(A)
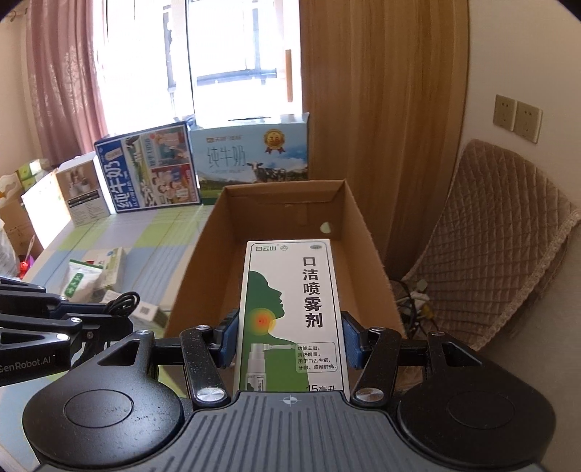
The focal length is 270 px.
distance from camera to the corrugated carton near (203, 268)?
13.2 inches.
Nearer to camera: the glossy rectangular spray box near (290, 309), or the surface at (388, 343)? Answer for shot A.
The surface at (388, 343).
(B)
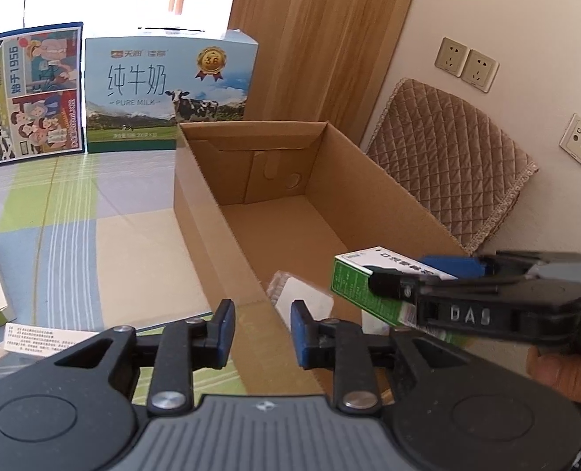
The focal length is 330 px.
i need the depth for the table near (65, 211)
14.1 inches.
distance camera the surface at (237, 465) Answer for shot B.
1.7 inches.
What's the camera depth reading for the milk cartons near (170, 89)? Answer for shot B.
17.6 inches.
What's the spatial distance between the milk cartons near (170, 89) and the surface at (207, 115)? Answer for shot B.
3.1 inches.
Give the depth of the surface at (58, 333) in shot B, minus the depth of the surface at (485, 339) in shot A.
-11.2 inches.
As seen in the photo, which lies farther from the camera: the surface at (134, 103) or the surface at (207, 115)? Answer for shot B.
The surface at (207, 115).
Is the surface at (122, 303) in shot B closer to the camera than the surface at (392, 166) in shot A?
Yep.
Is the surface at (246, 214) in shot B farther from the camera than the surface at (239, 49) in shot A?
Nope.
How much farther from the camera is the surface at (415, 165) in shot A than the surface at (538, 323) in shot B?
24.9 inches.
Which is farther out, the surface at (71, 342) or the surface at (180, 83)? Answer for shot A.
The surface at (180, 83).
